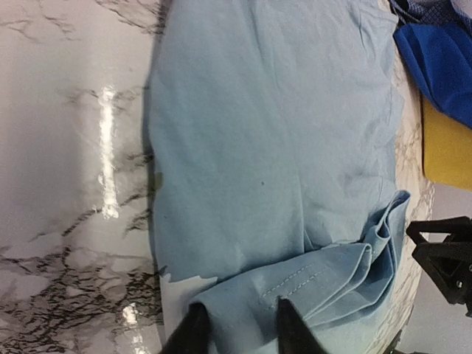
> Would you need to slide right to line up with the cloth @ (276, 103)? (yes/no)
yes
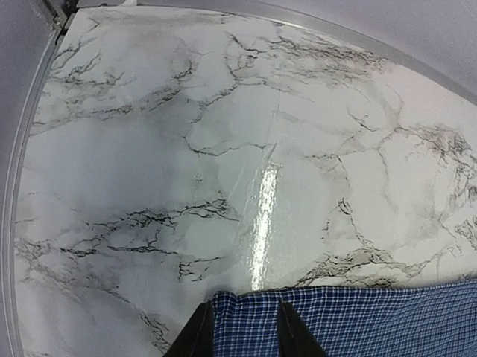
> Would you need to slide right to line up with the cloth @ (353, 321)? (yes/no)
yes
